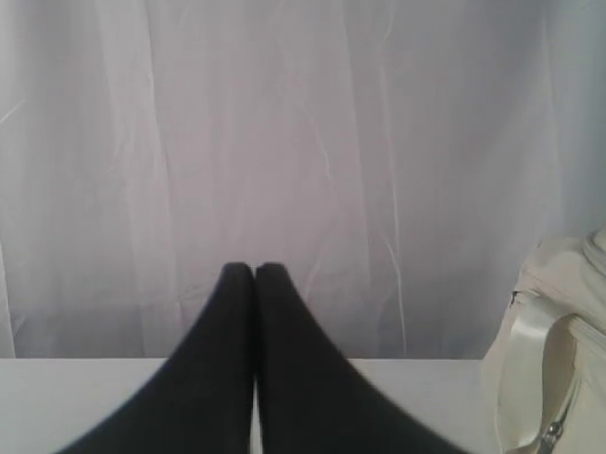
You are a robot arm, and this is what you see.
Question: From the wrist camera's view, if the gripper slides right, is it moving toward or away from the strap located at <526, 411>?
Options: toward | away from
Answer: toward

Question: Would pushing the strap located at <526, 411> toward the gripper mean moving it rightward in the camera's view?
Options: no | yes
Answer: no

